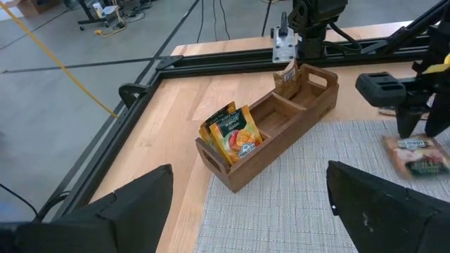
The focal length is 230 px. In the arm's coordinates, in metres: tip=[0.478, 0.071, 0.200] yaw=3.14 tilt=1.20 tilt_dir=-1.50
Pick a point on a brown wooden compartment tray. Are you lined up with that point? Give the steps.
Brown wooden compartment tray: pixel (261, 157)
Going straight down, the gripper lands: below the image
Error right in the image ~ 0.010 m
Error up in the image ~ 0.147 m
Image right, in the arm's axes = (cos(yaw), sin(yaw)) = (cos(3.14), sin(3.14)) = (-1.000, 0.002)
Image up, in the arm's axes = (-sin(yaw), cos(yaw)) = (-0.002, -1.000)
Move = error right * image right + error up * image up = 0.010 * (-1.000, 0.002) + 0.147 * (-0.002, -1.000) = (-0.010, -0.147) m
Goal = tip + move = (0.478, 0.071) + (-0.010, -0.147) = (0.468, -0.076) m
Length of the move = sqrt((-0.010)**2 + (-0.147)**2) = 0.147 m
Lined up (within 0.02 m)? 0.147 >= 0.02, so no
